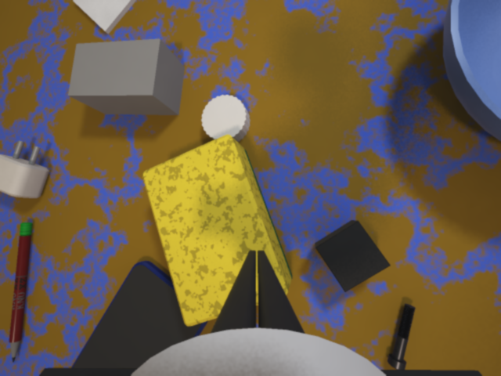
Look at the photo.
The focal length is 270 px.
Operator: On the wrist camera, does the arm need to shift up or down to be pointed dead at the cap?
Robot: up
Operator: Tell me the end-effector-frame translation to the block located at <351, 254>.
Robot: 2.0 inches to the right, 0.5 inches down and 0.8 inches forward
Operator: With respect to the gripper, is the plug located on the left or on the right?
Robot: left
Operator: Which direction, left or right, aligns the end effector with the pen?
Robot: left
